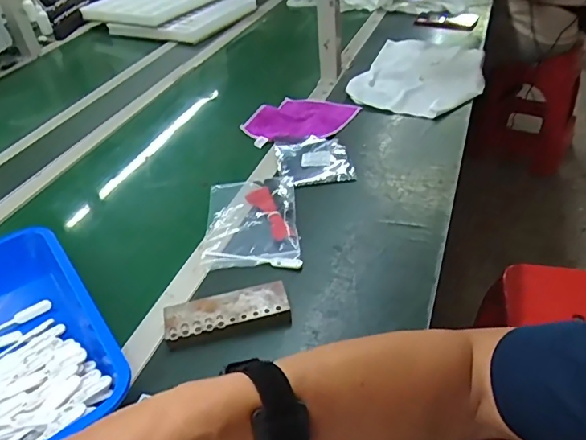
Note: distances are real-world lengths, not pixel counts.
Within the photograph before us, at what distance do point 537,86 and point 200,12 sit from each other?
1612 mm

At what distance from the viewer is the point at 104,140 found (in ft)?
3.20

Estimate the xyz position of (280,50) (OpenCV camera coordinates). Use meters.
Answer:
(-0.029, -0.384, 1.090)

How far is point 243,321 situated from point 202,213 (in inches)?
9.57

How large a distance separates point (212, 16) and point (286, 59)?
1.224 feet

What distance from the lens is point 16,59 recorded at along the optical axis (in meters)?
1.30

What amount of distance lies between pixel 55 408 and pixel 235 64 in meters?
0.87

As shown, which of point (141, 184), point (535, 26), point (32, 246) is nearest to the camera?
point (32, 246)

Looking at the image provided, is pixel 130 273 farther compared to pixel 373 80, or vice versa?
pixel 373 80

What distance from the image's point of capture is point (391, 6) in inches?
51.77

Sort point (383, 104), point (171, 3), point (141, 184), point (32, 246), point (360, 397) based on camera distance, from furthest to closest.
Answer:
point (171, 3)
point (383, 104)
point (141, 184)
point (32, 246)
point (360, 397)

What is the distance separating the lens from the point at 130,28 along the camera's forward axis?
4.476 feet

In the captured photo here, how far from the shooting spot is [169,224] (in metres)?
0.75

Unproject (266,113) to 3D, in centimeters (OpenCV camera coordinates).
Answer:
(-5.1, -20.4, 91.8)

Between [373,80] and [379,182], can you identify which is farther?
[373,80]

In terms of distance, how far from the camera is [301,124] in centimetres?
89.7

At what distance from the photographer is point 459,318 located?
1690 mm

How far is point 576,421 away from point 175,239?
56.8 centimetres

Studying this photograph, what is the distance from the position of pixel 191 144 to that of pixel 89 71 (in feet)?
2.75

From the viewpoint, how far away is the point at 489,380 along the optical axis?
31.5 centimetres

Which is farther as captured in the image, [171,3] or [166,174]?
[171,3]

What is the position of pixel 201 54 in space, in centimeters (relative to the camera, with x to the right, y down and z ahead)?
(-23.2, -42.0, 122.1)

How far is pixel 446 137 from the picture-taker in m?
0.86
